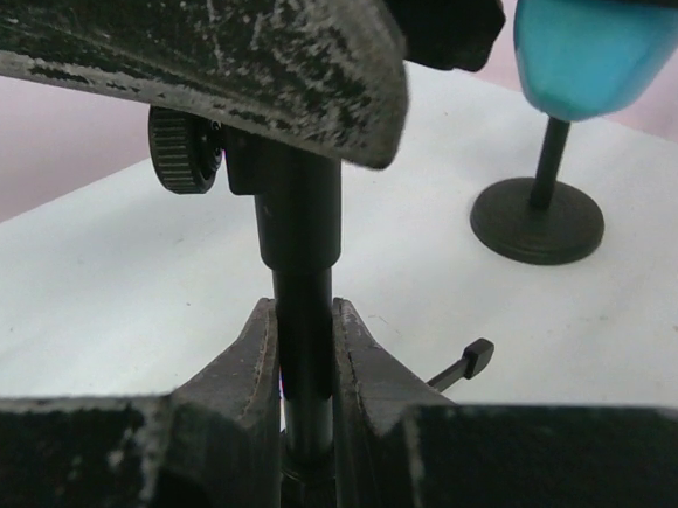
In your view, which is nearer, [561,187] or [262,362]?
[262,362]

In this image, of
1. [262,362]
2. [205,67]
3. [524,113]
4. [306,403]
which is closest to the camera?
[205,67]

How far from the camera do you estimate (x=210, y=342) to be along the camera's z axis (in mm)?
380

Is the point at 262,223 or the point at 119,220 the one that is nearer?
the point at 262,223

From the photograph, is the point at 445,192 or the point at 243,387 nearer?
the point at 243,387

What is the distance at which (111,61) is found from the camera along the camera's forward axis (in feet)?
0.218

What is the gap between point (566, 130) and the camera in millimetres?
392

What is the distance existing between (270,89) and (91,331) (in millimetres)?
394

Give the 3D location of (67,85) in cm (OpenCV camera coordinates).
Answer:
(-3.7, -2.3, 6.7)

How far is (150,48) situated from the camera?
2.56 inches

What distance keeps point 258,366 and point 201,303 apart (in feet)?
1.096

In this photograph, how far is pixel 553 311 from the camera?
0.383 m

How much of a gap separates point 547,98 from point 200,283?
392mm

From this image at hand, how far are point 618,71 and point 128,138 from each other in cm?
65.4

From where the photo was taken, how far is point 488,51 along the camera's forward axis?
0.298ft

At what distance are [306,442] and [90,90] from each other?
3.84 inches

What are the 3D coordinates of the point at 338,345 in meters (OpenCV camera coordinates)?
(0.000, 0.019, 0.107)

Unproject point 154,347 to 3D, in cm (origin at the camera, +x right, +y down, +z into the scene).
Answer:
(-14.2, 7.2, 37.9)

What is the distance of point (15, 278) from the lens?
448 mm

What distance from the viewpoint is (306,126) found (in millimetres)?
62

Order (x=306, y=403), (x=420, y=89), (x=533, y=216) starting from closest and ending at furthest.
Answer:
(x=306, y=403)
(x=533, y=216)
(x=420, y=89)

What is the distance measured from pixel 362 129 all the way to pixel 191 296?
1.260 feet

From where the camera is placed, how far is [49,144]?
568mm
